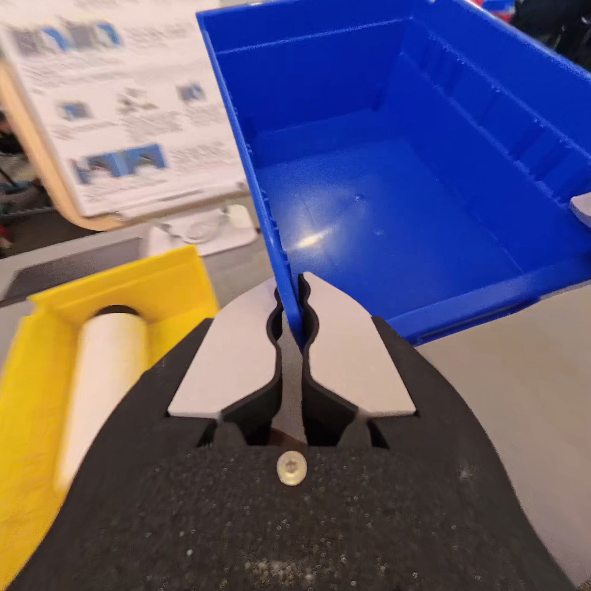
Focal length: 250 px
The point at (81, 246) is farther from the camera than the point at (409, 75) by 30.9 cm.
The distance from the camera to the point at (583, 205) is 14.9 cm.
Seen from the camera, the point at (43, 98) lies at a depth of 33.2 cm.
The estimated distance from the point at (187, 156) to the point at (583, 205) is 45.3 cm.
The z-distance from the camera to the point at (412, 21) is 24.0 cm.
